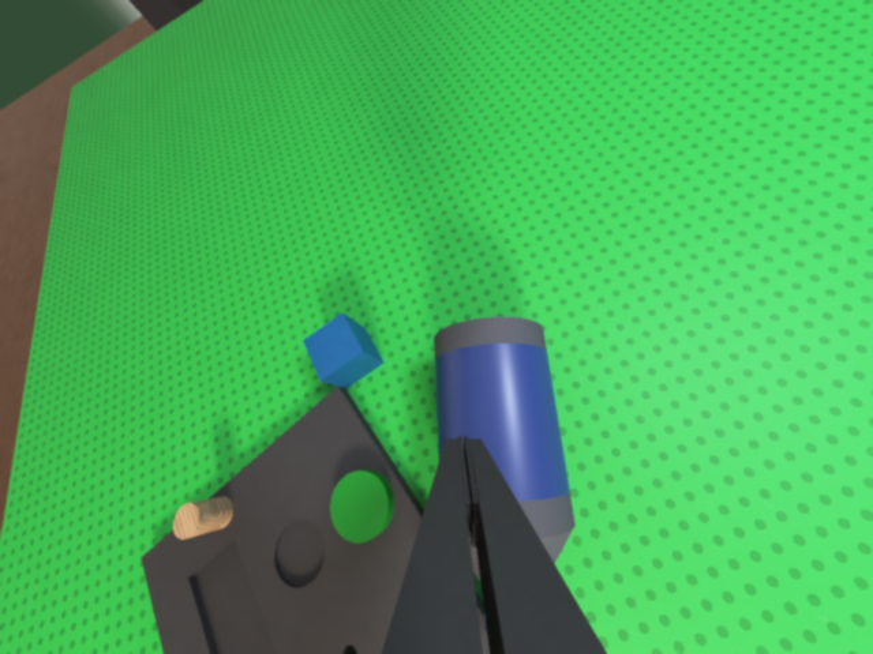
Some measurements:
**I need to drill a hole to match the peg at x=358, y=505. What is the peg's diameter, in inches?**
Approx. 1.6 inches

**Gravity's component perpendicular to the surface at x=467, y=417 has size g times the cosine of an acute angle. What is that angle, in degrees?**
Approx. 20°

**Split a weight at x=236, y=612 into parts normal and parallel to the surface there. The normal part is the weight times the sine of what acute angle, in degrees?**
Approx. 90°

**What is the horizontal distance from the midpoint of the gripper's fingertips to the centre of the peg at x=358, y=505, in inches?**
Approx. 3.6 inches

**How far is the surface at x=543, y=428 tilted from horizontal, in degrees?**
Approx. 47°

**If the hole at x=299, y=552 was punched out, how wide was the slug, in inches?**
Approx. 1.5 inches

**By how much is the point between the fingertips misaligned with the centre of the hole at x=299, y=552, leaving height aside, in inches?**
Approx. 5.8 inches

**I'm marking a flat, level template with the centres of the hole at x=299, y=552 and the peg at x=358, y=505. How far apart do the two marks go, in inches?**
Approx. 2.2 inches

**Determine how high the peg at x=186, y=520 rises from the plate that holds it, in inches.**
Approx. 1.1 inches

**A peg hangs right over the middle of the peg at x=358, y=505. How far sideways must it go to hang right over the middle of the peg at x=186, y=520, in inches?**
Approx. 4.6 inches

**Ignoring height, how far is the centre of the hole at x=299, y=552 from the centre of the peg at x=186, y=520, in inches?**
Approx. 2.9 inches

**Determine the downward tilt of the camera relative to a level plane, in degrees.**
Approx. 66°

